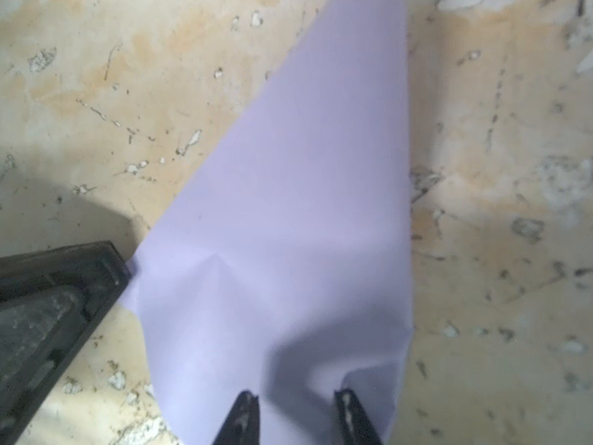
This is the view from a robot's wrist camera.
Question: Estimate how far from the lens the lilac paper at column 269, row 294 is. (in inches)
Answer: 3.9 inches

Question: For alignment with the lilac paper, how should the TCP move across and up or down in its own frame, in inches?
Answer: 0.2 inches left, then 0.9 inches up

